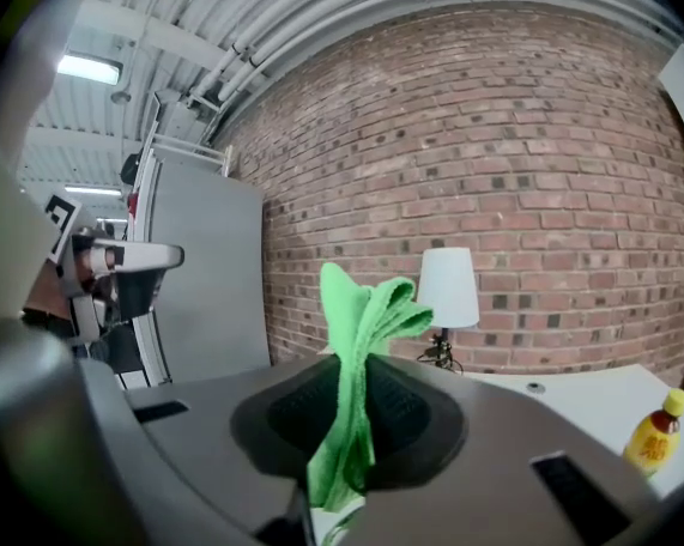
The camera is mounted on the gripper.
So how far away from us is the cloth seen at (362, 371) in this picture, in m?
0.101 metres

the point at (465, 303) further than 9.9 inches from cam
yes

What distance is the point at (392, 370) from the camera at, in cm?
8.6 centimetres

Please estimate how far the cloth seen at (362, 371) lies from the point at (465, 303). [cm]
34.9 centimetres

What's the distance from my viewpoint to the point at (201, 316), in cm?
64.2 centimetres

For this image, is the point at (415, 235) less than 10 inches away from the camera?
no

